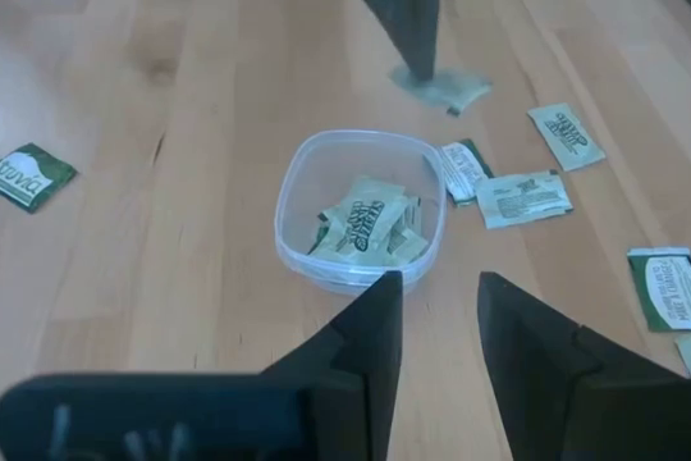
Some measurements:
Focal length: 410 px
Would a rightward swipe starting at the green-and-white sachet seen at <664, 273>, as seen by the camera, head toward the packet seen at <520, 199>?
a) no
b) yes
a) no
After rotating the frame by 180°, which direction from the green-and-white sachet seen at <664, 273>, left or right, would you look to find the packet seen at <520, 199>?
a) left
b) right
b) right
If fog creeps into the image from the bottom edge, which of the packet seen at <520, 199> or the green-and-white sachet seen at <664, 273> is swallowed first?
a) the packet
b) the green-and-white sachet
b) the green-and-white sachet
